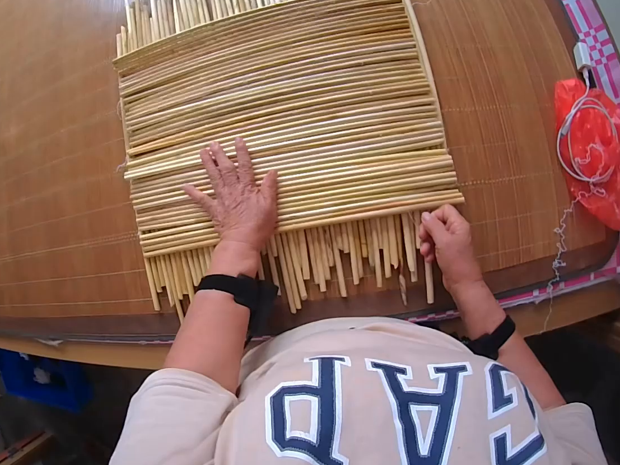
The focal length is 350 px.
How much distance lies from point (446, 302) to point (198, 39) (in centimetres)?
56.9

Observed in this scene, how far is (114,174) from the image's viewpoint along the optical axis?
0.518 m

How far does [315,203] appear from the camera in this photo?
469 mm

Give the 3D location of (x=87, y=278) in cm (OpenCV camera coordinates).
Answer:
(-40.3, 8.7, 52.9)

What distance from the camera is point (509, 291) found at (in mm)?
491

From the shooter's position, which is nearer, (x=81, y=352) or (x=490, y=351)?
(x=490, y=351)

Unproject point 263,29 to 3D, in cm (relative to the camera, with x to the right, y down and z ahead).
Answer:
(-6.4, -31.4, 46.4)

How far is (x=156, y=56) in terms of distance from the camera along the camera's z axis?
0.476 m

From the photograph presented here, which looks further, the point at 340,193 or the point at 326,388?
the point at 340,193

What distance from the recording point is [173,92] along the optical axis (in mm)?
473

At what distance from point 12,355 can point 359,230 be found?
6.498 ft

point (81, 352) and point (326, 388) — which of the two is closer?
point (326, 388)

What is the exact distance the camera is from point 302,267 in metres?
0.489

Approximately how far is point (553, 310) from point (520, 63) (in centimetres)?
42.3

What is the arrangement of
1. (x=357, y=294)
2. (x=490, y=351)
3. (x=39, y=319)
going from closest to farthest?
(x=490, y=351) → (x=357, y=294) → (x=39, y=319)

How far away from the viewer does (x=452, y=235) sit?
1.296 ft

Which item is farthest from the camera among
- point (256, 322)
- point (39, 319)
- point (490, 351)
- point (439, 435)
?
point (39, 319)

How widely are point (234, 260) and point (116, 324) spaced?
0.307 m

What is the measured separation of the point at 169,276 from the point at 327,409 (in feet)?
1.253

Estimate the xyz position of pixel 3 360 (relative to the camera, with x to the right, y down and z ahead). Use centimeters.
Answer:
(-164.2, 72.6, 121.9)

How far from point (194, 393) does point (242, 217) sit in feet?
0.785

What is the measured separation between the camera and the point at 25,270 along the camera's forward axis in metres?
0.544

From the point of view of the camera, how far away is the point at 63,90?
51.4 cm
